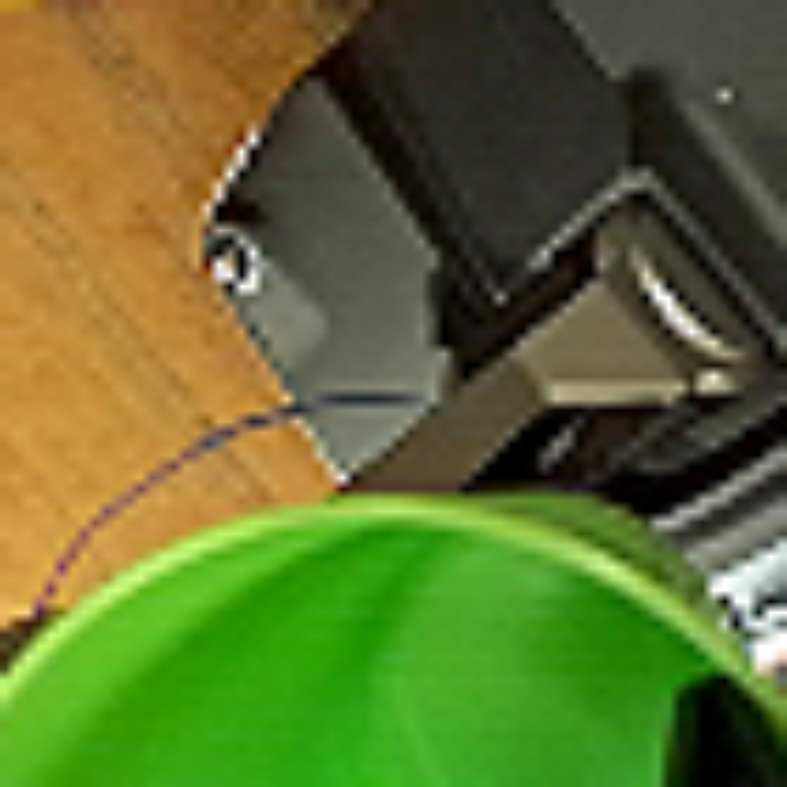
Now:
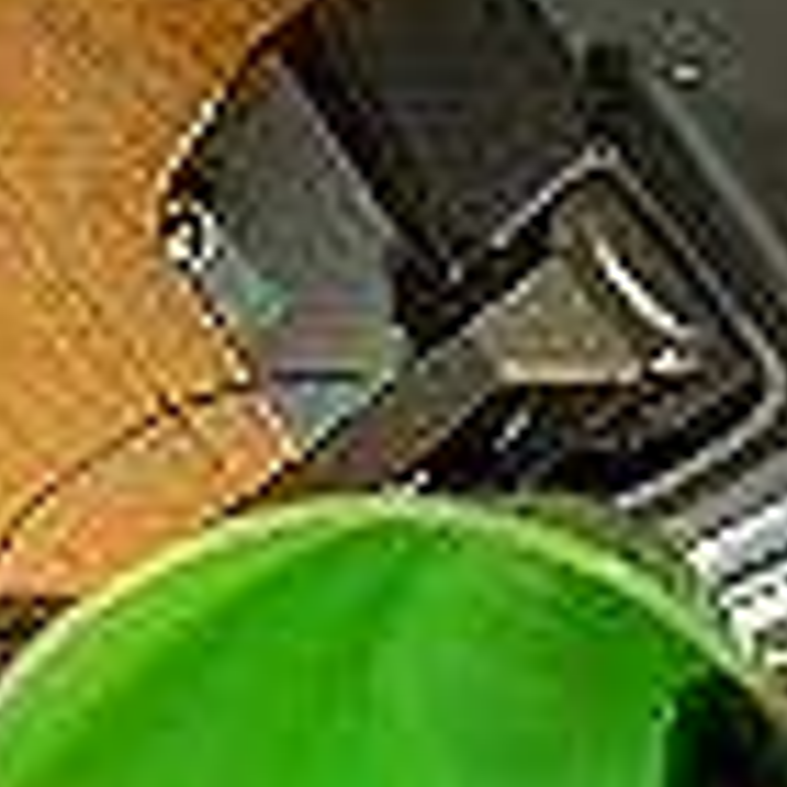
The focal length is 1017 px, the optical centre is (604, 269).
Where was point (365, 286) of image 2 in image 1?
[409, 310]
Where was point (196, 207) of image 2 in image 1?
[241, 237]
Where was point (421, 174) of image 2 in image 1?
[465, 202]
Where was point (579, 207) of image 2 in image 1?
[620, 231]
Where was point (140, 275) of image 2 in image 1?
[185, 303]
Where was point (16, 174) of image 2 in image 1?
[62, 206]
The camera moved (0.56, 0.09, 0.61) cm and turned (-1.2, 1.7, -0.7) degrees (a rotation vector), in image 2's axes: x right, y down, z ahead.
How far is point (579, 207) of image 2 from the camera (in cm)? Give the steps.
In image 1: (620, 231)
Lens distortion: small
Corrected for the turn = (620, 231) rotated by (1.2, -1.7, 0.7) degrees = (590, 210)
Disparity in x = 590 - 579 = 11 px
Pixels from centre = 590 - 604 = -14 px
Depth = (focal length * move right - pixels from centre * move ahead) / disparity = (1017 * 0.56 - (-14) * 0.61) / 11 = (569.52 - (-8.54)) / 11 = 578.06 / 11 = 52.6 cm
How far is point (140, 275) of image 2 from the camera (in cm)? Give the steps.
In image 1: (185, 303)
Lens distortion: small
Corrected for the turn = (185, 303) rotated by (1.2, -1.7, 0.7) degrees = (149, 277)
Disparity in x = 149 - 140 = 9 px, too small to triangulate
Depth ~ 128.9 cm
